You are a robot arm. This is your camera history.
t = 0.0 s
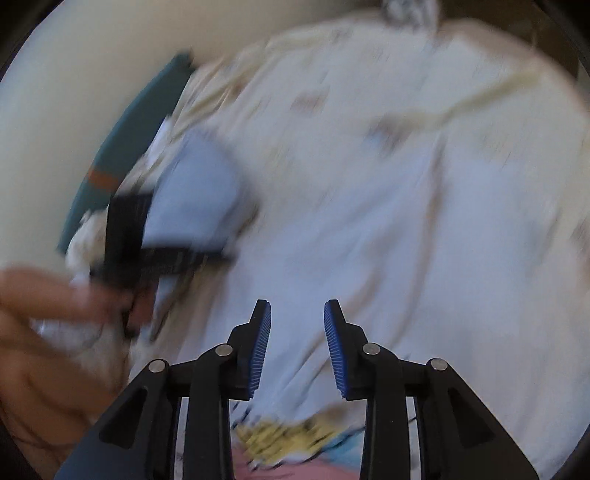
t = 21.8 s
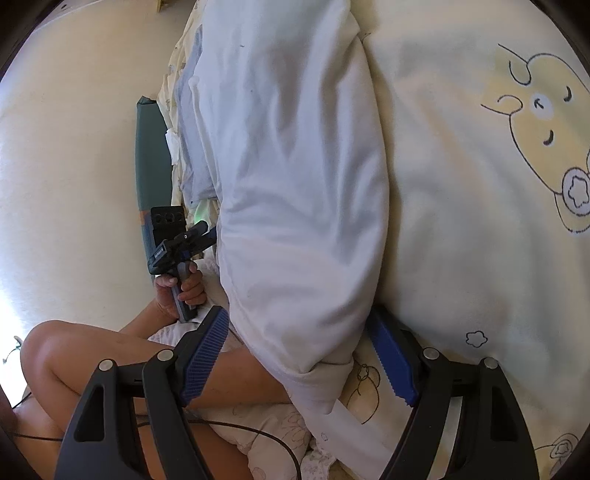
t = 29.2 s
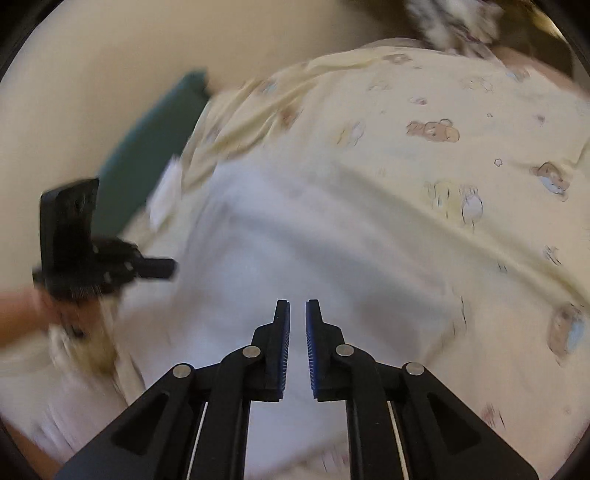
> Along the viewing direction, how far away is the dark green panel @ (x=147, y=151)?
Its depth is about 41.7 cm.
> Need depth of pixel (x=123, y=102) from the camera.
Looks like 37.0 cm.
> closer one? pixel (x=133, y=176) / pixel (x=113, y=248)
Should be pixel (x=113, y=248).
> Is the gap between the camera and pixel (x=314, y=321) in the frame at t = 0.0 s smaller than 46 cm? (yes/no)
Yes.
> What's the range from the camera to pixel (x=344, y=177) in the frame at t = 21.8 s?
Depth: 10.5 cm.
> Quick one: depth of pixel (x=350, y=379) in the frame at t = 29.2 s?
I'd say 6.2 cm.
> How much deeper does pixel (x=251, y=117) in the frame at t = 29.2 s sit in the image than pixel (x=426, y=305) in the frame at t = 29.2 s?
I'd say 24.2 cm.
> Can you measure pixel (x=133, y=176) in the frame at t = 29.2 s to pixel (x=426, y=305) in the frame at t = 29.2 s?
Roughly 59.9 cm in a straight line.
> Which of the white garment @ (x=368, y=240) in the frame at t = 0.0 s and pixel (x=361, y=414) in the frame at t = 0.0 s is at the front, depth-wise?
Pixel (x=361, y=414) in the frame at t = 0.0 s is the nearer one.
